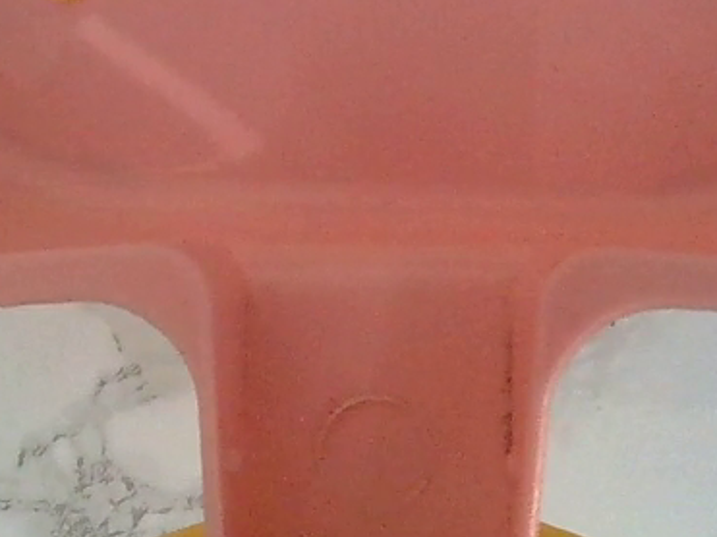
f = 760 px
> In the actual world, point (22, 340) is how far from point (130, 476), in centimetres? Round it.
About 3cm
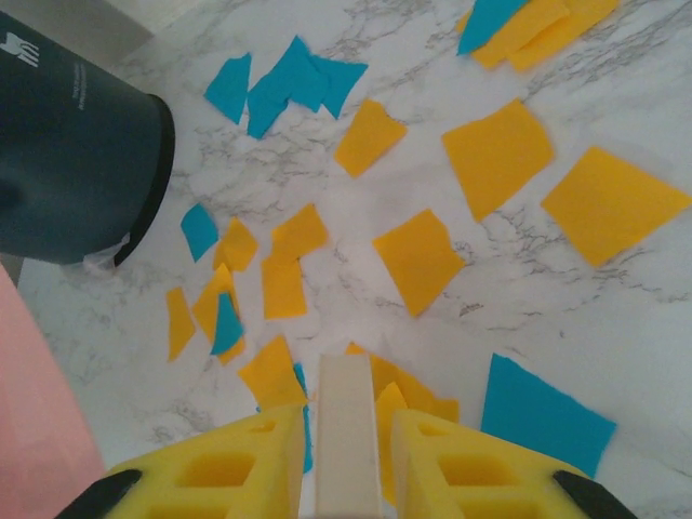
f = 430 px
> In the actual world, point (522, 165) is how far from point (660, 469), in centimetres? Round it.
About 16cm
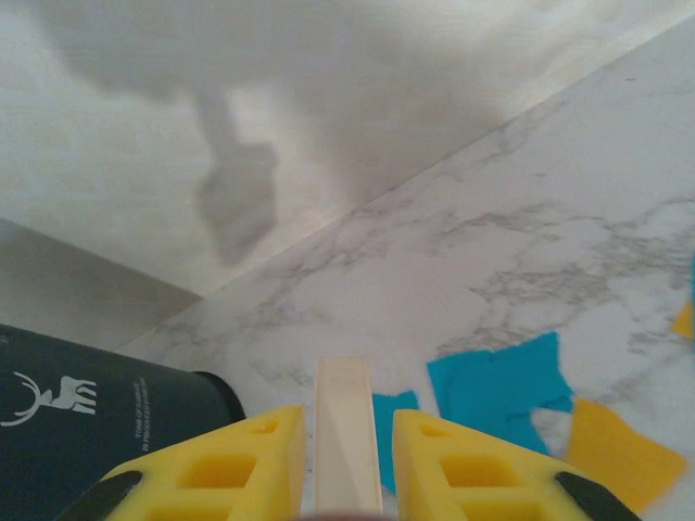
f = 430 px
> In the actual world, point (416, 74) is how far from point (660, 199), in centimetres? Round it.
About 17cm
